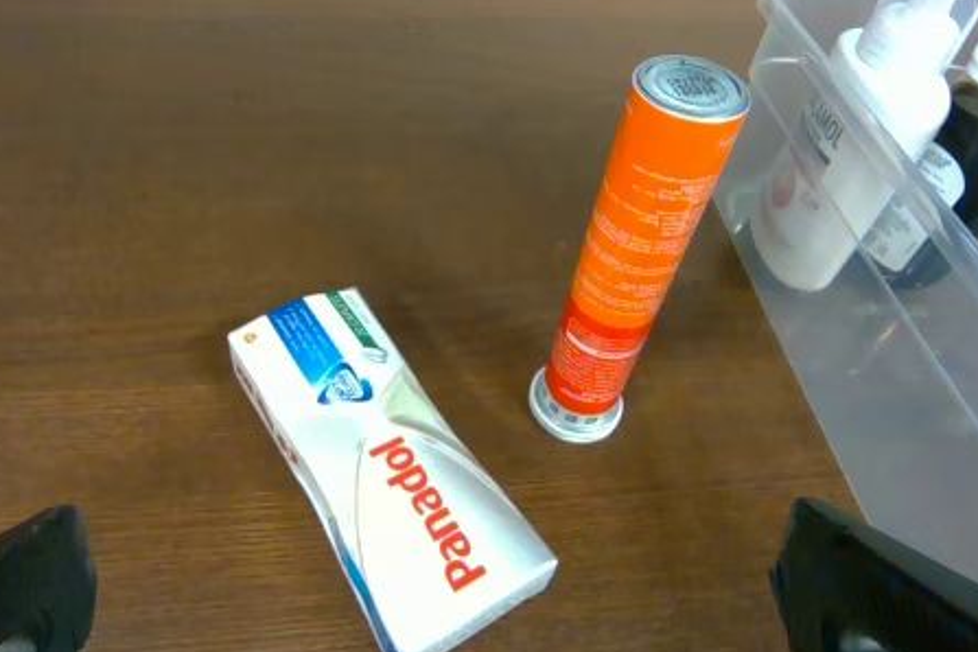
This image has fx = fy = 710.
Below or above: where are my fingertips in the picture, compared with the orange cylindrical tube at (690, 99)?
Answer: below
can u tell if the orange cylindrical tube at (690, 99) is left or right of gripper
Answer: right
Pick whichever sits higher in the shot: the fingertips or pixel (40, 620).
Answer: the fingertips
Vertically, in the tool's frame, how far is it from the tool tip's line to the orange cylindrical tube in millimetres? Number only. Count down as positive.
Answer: -41
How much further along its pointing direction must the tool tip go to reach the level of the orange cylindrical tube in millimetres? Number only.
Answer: 92
